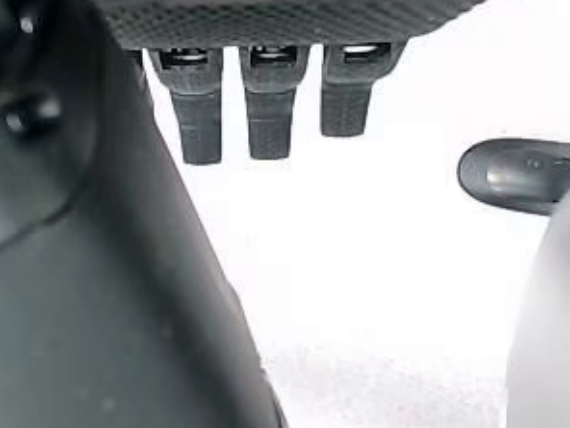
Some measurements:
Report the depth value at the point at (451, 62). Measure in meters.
0.55
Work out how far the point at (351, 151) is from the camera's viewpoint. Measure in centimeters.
57
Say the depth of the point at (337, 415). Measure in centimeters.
60
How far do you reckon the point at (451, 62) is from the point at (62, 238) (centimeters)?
54
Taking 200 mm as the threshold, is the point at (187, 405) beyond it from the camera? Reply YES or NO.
NO
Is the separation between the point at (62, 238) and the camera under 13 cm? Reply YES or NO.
YES
